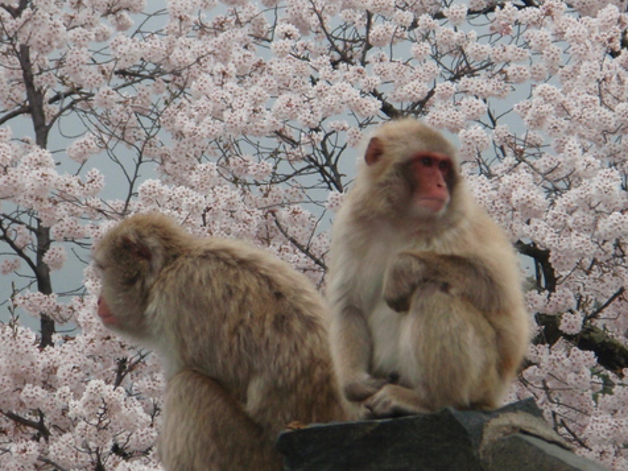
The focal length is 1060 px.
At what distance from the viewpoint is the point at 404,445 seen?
413 centimetres

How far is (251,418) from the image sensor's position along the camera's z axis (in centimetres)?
446

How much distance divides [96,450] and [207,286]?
274cm

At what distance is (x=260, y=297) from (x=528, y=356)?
337 cm

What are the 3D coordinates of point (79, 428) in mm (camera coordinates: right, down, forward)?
(-1467, 1208, 6673)

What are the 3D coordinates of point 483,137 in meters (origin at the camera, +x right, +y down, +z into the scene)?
(1.25, -0.72, 7.78)

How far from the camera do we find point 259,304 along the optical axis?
4.49m

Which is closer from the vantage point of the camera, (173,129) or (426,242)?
(426,242)

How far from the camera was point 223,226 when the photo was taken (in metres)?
7.74

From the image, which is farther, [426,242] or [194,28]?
[194,28]

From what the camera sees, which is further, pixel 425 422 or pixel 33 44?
pixel 33 44

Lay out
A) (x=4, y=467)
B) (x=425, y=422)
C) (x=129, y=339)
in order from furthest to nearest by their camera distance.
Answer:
(x=4, y=467), (x=129, y=339), (x=425, y=422)

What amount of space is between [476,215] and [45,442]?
411 centimetres

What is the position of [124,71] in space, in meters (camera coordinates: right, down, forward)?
(-1.69, -1.47, 9.51)

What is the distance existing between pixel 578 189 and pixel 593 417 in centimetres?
159

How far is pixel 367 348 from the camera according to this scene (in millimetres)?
4492

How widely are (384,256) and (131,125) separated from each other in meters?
5.49

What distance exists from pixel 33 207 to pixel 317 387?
14.3 feet

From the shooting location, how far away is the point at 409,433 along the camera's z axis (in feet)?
13.5

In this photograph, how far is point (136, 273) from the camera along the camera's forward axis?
479cm

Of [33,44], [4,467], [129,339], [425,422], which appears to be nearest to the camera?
[425,422]

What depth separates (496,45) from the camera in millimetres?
9096

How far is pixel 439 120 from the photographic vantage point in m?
7.91
